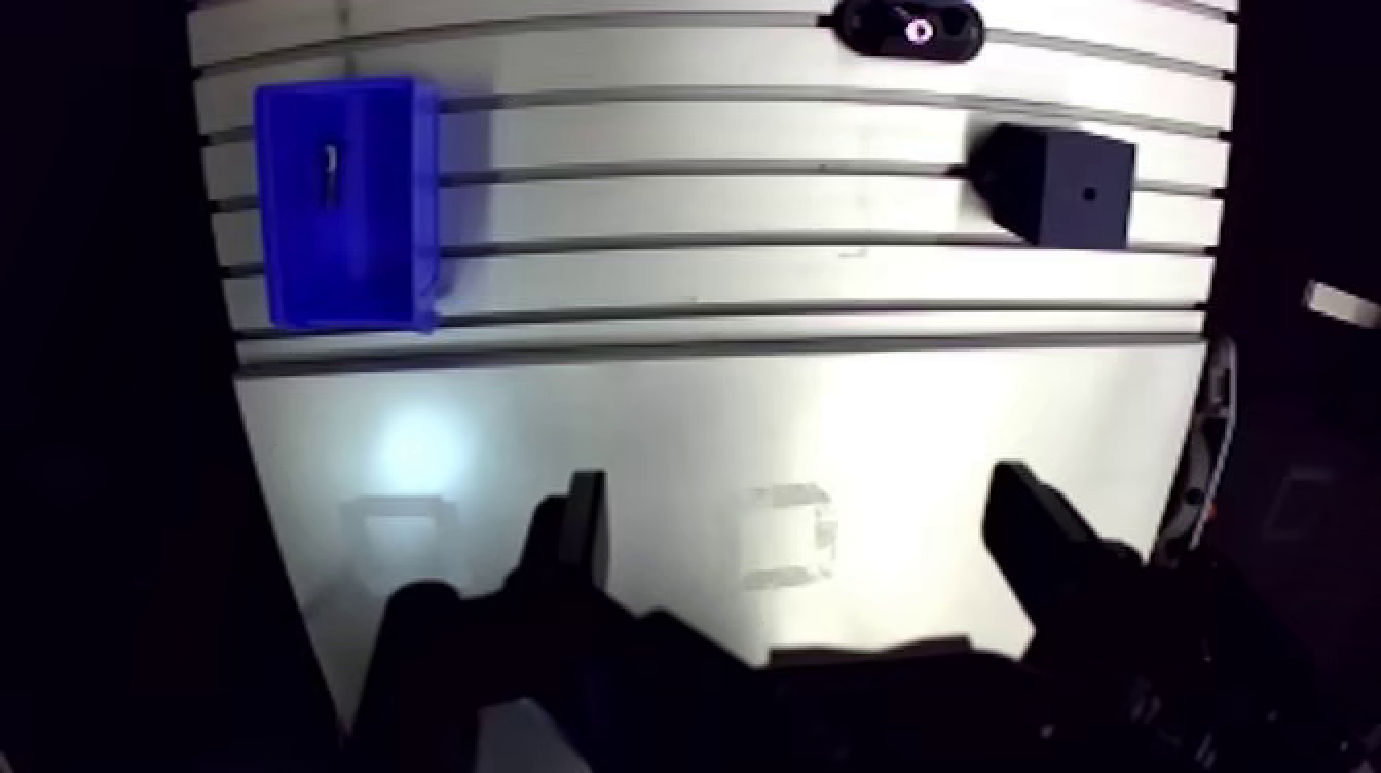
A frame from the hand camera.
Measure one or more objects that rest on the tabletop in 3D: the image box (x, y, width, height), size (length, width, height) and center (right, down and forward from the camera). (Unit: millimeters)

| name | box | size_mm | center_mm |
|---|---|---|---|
| black box | [970, 123, 166, 126] | [96, 75, 73] | [248, -141, 491] |
| blue plastic bin | [255, 78, 185, 253] | [162, 110, 78] | [-208, -114, 456] |

